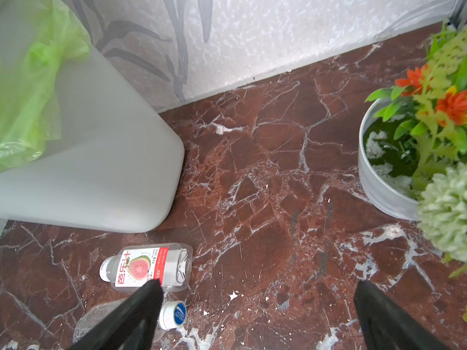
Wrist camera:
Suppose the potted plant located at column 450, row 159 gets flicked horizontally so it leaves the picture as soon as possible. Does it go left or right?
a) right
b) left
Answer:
a) right
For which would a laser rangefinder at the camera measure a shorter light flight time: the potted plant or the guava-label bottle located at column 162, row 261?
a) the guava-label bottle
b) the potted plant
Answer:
b) the potted plant
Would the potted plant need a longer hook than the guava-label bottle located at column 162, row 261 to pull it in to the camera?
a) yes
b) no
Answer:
b) no
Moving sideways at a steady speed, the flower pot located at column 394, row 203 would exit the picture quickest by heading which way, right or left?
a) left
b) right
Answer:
b) right
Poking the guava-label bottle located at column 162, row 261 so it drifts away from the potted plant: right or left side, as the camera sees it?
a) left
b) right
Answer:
b) right
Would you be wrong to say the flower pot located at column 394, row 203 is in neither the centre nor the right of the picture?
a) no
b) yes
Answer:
b) yes
